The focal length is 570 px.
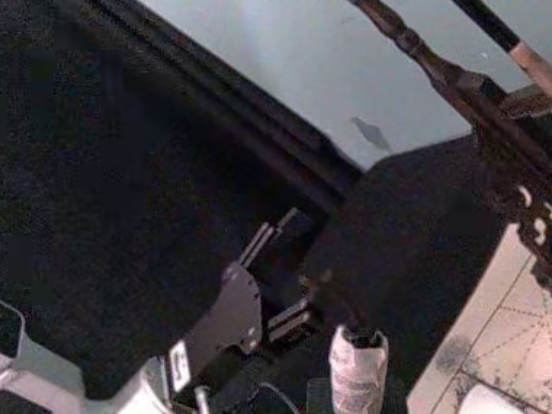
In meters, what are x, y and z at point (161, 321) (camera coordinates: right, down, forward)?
(-0.171, 0.175, 0.888)

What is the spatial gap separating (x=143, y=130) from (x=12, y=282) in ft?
0.958

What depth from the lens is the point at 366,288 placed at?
0.589m

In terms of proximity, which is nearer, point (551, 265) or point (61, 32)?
point (551, 265)

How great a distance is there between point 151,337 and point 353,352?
31.09 inches

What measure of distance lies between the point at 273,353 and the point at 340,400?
0.238 meters

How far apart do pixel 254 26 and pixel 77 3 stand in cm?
33.4

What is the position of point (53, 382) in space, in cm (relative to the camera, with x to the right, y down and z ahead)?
(-13.6, 10.8, 36.2)

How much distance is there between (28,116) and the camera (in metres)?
0.889

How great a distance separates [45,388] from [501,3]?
405mm

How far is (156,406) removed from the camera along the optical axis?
0.393 metres

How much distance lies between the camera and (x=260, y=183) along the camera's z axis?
0.926 metres

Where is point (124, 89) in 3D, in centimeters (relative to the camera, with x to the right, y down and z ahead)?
(-23.3, -18.2, 91.1)

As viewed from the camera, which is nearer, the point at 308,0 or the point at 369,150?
the point at 308,0

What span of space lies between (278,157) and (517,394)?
0.669m

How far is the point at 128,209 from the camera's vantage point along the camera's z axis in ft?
2.942

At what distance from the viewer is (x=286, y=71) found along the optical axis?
0.806m

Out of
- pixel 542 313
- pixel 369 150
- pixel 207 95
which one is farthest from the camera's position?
pixel 207 95

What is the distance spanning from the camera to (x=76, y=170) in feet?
2.925

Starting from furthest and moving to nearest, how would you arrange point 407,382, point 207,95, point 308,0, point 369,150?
point 207,95, point 369,150, point 308,0, point 407,382

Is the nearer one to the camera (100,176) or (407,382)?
(407,382)

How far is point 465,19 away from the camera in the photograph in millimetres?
452

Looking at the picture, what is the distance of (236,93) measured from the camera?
0.926 meters
